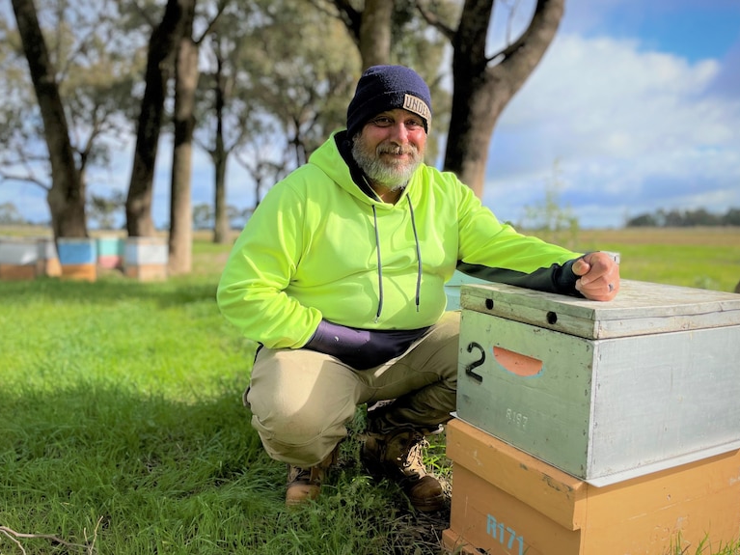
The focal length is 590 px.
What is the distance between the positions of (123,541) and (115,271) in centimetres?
975

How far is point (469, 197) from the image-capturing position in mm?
2615

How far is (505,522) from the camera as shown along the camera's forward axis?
186cm

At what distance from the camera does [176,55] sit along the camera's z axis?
10.2 m

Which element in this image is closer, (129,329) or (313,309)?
(313,309)

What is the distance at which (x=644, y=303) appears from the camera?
1.65 meters

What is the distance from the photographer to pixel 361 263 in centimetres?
231

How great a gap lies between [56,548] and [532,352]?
5.75 feet

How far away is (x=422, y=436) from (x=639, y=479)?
1082 mm

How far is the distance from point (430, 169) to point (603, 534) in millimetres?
1570

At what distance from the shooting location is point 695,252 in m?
22.5

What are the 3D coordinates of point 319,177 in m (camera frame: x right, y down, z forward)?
(-0.20, -0.40, 2.37)

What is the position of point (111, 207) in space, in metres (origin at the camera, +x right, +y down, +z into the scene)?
(-11.29, -3.08, 25.48)

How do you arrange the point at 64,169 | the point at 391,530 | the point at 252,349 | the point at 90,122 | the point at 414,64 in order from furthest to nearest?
the point at 90,122 → the point at 414,64 → the point at 64,169 → the point at 252,349 → the point at 391,530

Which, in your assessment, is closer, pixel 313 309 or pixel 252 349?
pixel 313 309

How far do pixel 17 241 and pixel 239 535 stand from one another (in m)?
9.19

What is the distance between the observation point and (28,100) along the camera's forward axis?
61.8 ft

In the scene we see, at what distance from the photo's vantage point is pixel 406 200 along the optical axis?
247 centimetres

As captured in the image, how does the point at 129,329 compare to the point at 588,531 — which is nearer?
the point at 588,531

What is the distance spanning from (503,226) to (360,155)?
67 centimetres

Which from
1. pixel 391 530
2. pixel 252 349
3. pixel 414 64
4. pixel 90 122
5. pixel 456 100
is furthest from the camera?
pixel 90 122

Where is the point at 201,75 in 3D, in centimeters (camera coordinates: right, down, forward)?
(-588, -703, 2038)

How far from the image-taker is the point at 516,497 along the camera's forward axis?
1.78m
